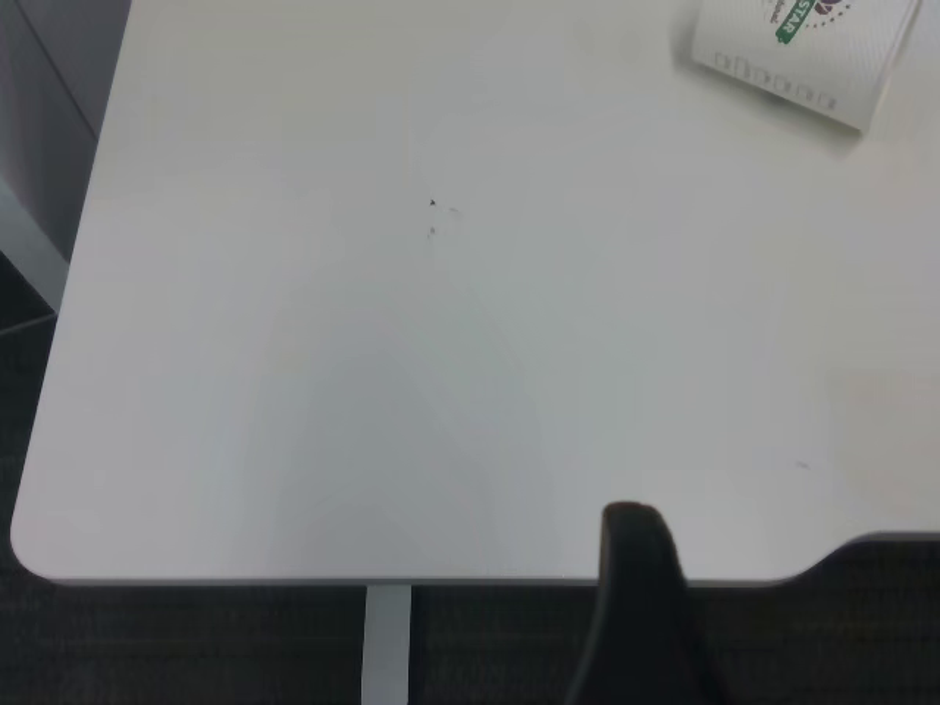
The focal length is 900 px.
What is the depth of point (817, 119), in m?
0.59
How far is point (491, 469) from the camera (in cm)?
49.6
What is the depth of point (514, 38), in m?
0.63
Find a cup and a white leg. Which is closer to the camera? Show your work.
Cup: pixel (799, 52), depth: about 53.9 cm
White leg: pixel (384, 645), depth: about 129.0 cm
Comparison: 53.9 < 129.0
Closer to the camera: cup
